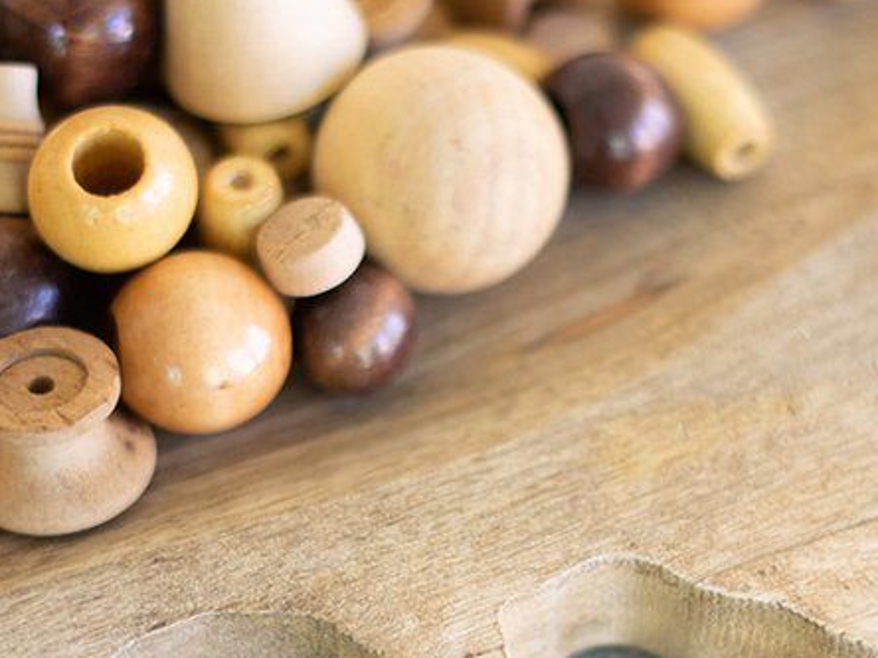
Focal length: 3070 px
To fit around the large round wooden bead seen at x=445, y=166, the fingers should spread 3.4 centimeters.
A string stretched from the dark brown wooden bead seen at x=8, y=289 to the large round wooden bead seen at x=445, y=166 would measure 6.1 centimeters.
